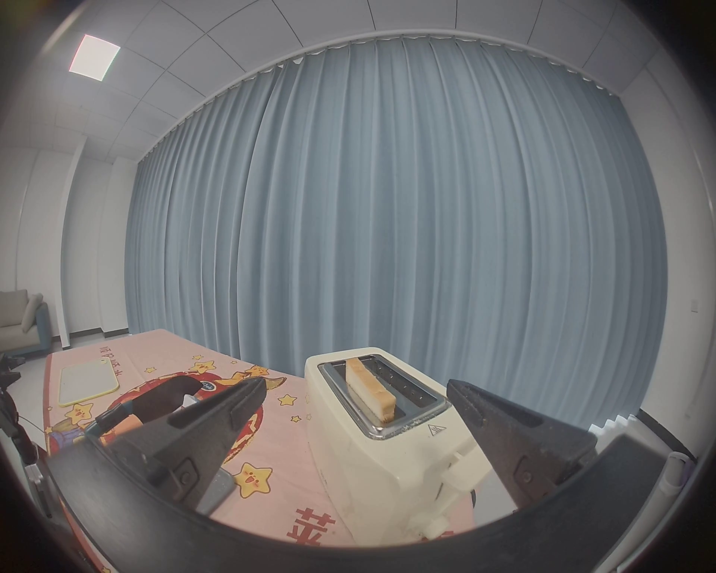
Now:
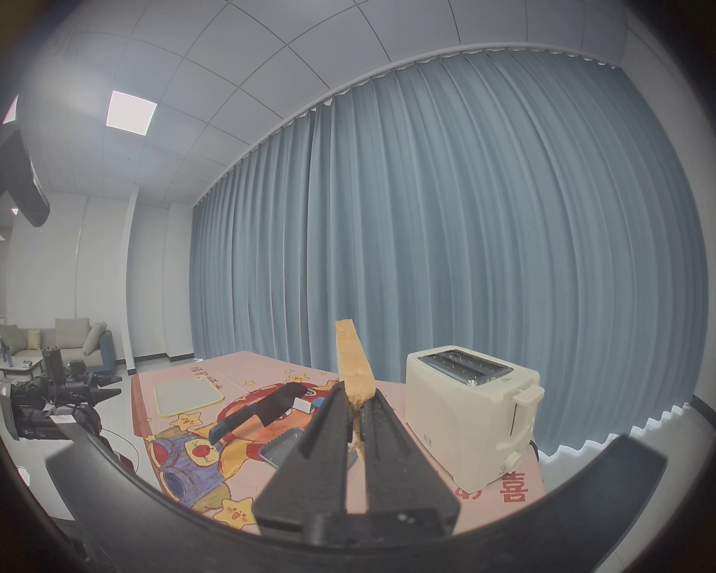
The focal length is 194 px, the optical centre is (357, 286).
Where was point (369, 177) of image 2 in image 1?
[321, 142]
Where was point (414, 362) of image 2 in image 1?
[310, 373]
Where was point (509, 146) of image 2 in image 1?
[481, 133]
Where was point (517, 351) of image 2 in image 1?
[458, 348]
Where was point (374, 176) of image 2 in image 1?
[328, 141]
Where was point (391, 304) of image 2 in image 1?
[327, 286]
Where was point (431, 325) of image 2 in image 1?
[368, 312]
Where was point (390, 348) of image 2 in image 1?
[323, 333]
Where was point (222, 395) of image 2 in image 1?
[117, 384]
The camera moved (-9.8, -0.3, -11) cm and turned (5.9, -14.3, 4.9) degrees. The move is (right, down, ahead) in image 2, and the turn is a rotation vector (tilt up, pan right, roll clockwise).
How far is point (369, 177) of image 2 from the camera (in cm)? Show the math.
Match in image 1: (321, 142)
Lens distortion: too large to triangulate
Depth by eye ~ 117.4 cm
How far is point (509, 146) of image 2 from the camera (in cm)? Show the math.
Match in image 1: (481, 133)
Lens distortion: too large to triangulate
Depth by eye ~ 75.2 cm
